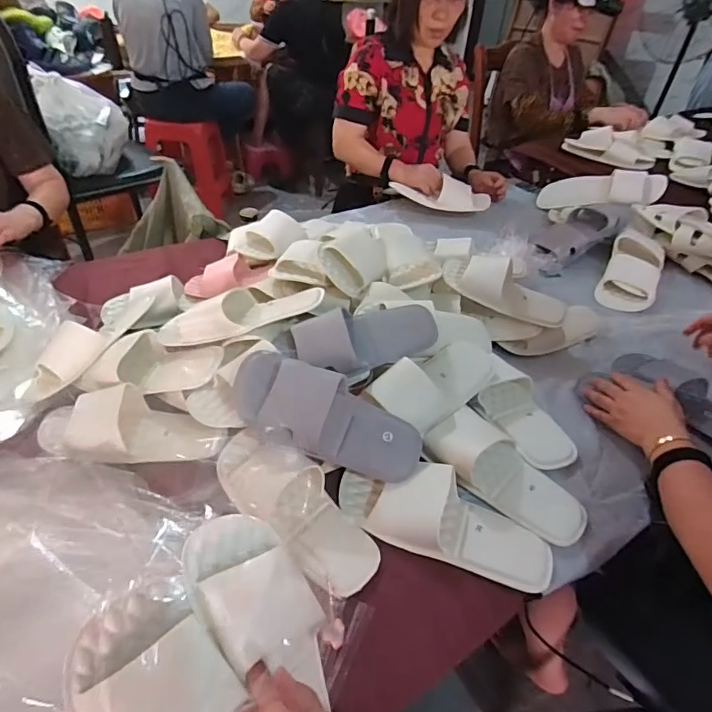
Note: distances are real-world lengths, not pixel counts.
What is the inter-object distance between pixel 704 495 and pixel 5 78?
1.896 meters

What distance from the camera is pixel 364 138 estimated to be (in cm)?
124.3

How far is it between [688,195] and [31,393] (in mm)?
1411

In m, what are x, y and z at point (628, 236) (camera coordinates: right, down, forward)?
(0.588, -0.258, 1.031)

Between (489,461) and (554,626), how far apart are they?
392 mm

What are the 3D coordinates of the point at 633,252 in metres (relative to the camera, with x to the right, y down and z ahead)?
(0.579, -0.215, 0.994)

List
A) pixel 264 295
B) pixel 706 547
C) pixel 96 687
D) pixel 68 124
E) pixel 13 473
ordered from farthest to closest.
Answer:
1. pixel 68 124
2. pixel 264 295
3. pixel 13 473
4. pixel 706 547
5. pixel 96 687

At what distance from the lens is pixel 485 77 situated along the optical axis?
1641mm

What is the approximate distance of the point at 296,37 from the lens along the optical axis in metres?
2.193

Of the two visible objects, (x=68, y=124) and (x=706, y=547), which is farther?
(x=68, y=124)

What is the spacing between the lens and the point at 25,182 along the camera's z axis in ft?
3.433

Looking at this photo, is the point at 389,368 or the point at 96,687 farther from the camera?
the point at 389,368

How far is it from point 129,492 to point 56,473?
95mm

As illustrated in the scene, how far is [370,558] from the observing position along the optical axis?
548 mm

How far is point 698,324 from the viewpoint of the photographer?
0.805 meters

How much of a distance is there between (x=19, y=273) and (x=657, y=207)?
129.1cm

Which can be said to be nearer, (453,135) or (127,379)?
(127,379)

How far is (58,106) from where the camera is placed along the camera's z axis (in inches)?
63.28

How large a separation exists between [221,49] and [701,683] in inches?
109.00

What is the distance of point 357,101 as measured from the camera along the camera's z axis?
1.212m

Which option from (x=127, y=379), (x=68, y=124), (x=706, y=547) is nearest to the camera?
(x=706, y=547)

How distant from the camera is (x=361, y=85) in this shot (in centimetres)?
119.0

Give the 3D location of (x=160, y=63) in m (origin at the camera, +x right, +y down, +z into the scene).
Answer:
(-0.771, -1.152, 1.857)
